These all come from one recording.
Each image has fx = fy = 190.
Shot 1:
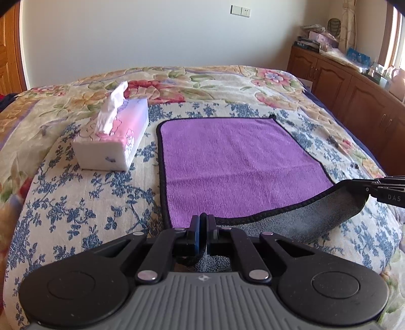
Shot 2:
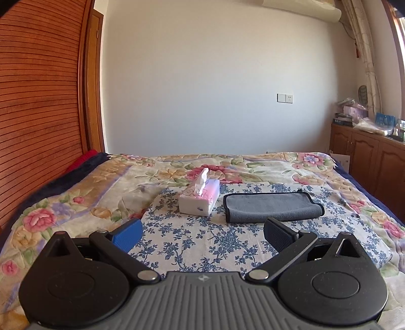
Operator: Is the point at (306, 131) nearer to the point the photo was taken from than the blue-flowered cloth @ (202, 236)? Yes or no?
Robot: No
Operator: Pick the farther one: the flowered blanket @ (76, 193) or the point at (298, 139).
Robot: The point at (298, 139)
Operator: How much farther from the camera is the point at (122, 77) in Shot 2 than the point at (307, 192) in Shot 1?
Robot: 137 cm
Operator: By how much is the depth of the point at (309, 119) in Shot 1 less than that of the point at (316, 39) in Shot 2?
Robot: 82 cm
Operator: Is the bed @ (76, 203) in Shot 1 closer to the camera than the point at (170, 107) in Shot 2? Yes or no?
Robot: Yes
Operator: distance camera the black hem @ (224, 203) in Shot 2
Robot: 57 cm
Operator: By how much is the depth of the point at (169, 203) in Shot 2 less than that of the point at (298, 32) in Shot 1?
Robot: 64 cm
